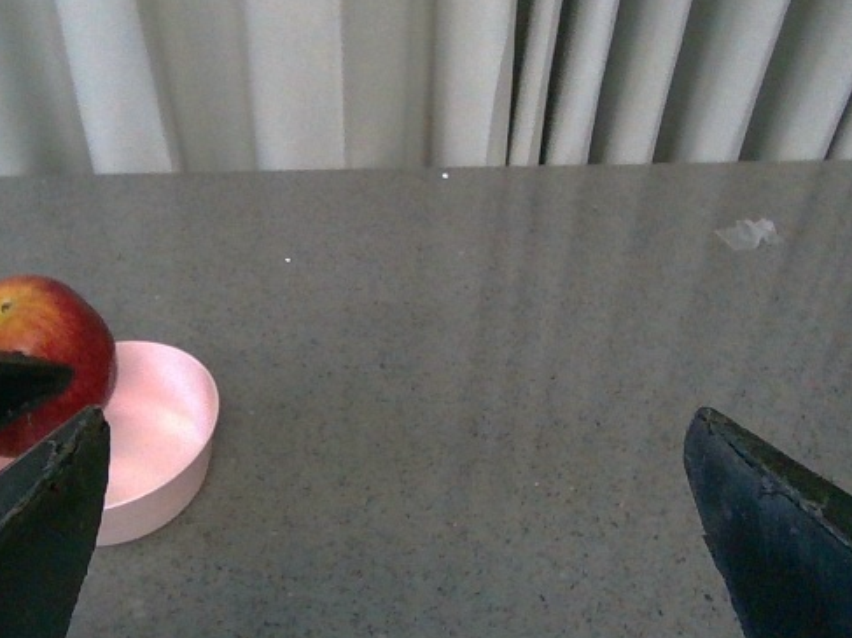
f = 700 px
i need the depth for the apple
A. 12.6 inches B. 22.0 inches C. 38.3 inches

A.

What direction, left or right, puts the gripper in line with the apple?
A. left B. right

A.

